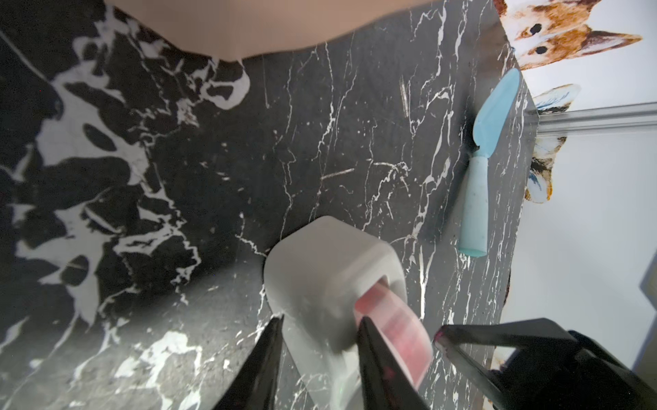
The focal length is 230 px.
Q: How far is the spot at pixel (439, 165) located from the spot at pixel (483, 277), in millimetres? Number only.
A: 227
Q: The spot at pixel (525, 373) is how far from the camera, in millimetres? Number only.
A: 138
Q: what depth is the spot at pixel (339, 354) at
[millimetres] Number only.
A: 84
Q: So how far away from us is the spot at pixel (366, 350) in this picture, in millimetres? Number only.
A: 78
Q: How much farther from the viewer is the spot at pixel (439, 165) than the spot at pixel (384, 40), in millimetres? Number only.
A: 65
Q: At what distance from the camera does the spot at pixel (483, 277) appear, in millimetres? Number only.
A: 338
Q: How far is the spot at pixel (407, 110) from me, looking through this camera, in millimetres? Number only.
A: 173
